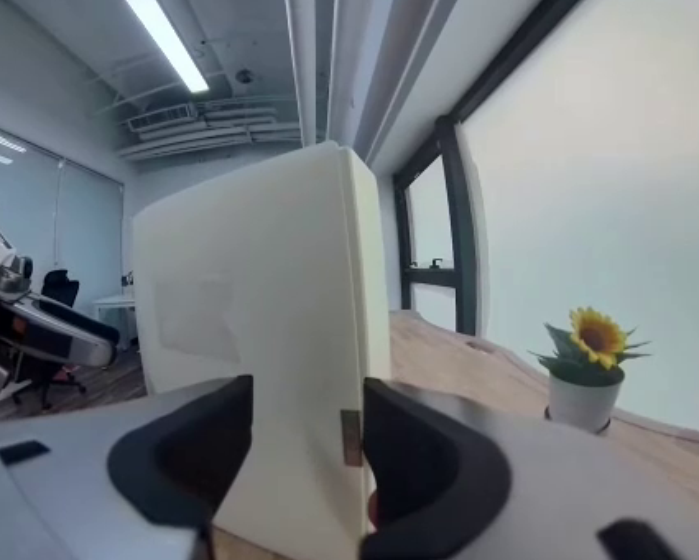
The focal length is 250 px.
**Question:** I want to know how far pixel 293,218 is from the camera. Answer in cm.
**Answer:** 12.6 cm

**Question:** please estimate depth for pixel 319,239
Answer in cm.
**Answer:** 12.2 cm

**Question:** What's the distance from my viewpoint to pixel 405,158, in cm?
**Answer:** 180.5 cm

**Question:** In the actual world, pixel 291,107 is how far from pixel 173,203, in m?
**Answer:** 3.319 m

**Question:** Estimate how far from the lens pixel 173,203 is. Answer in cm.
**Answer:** 15.8 cm

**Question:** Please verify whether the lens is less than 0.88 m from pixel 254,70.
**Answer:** No

